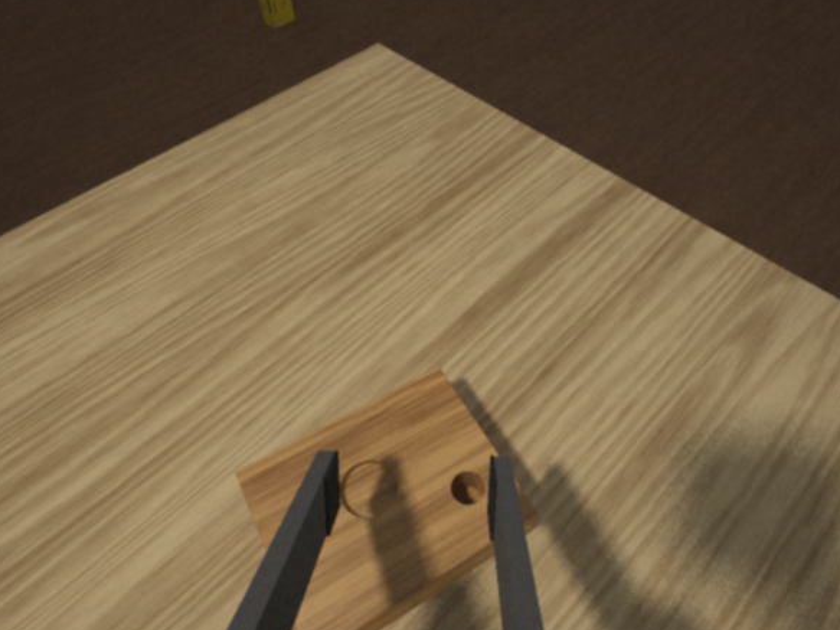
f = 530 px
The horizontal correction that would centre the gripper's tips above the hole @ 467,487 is 19 mm.
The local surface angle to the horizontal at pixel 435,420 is 0°.
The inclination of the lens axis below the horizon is 54°.
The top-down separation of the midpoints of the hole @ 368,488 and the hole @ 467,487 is 36 mm.
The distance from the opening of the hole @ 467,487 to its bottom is 18 mm.
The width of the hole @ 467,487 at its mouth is 12 mm.
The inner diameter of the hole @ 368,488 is 21 mm.
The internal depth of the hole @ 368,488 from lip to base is 4 mm.
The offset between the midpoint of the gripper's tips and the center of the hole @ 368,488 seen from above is 20 mm.
